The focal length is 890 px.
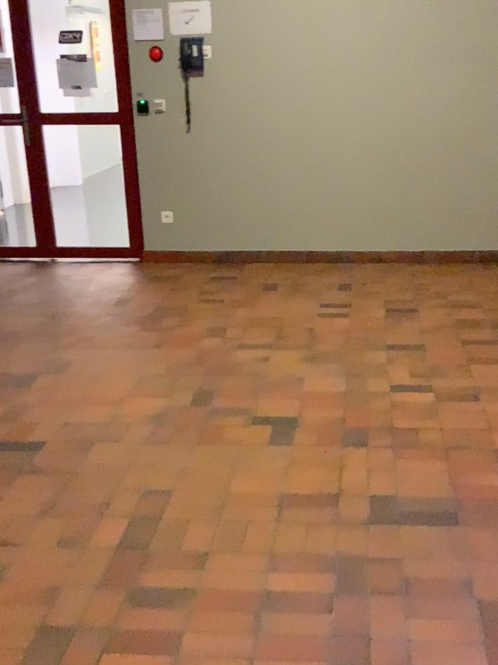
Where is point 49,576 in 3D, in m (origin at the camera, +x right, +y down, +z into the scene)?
(-0.61, 0.74, 2.72)

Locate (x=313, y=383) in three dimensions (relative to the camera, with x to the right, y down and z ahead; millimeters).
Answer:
(308, 243, 4217)

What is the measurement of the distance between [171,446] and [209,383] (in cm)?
72

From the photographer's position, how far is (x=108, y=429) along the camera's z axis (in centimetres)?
377

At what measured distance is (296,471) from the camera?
11.0ft

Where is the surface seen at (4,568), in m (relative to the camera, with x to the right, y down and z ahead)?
(-0.76, 0.73, 2.77)

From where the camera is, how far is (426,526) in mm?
2927

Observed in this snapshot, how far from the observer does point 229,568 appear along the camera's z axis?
8.96ft

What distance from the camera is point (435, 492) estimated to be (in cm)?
315

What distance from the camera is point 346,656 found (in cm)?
230

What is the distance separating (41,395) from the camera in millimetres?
4190

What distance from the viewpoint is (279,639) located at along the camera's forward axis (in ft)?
7.82

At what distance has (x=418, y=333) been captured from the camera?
4883 millimetres
